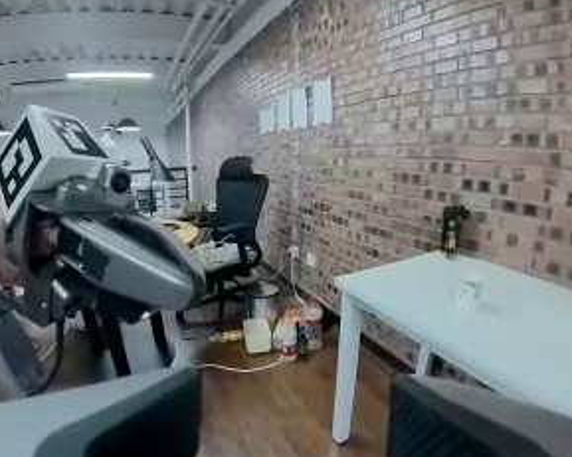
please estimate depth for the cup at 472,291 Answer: approx. 672 mm
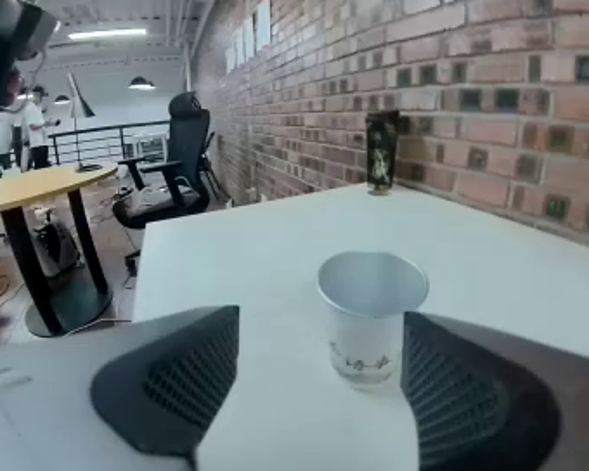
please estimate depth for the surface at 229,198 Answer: approx. 2986 mm
